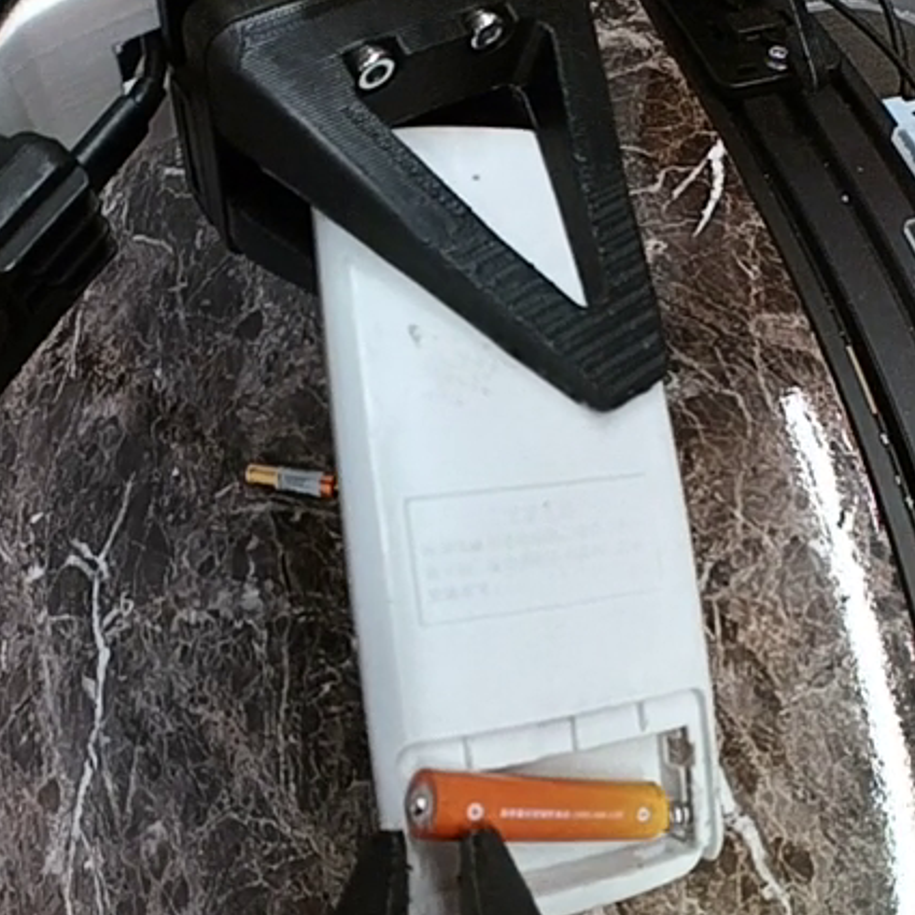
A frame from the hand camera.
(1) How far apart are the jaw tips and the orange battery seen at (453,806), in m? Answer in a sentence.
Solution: The gap from the gripper tips to the orange battery seen at (453,806) is around 0.008 metres.
